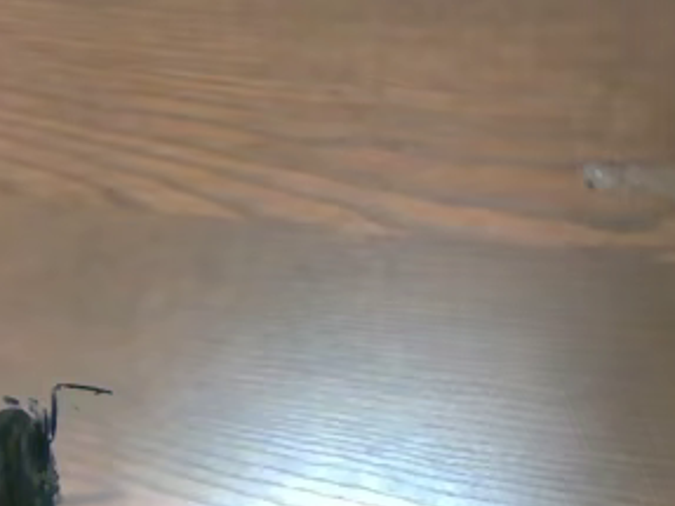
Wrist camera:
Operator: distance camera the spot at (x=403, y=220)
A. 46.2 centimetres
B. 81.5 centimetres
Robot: A
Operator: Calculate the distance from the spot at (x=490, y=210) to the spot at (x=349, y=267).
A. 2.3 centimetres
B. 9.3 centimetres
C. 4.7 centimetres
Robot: B
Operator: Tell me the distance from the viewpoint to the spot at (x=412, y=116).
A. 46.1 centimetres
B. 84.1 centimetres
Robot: A
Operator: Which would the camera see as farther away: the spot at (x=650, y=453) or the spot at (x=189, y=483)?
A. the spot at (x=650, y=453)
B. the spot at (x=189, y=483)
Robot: B
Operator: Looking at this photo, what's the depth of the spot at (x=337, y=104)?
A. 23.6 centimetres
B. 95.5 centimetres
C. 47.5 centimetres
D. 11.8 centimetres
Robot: C
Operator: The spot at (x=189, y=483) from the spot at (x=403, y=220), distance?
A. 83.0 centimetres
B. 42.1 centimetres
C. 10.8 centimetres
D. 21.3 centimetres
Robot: D
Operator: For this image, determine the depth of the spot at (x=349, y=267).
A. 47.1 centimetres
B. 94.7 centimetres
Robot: A
